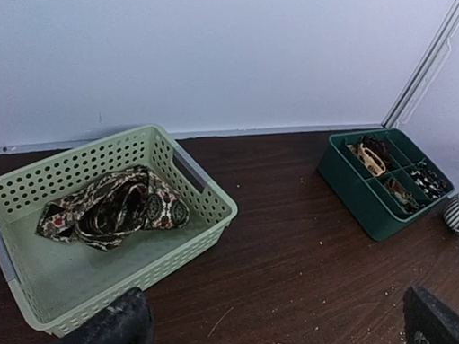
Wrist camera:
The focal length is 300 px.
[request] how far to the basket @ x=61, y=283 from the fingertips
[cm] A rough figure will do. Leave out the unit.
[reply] 35
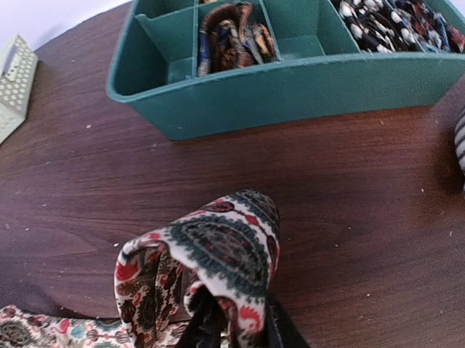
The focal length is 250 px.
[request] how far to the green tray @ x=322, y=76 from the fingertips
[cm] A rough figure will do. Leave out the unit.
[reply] 14
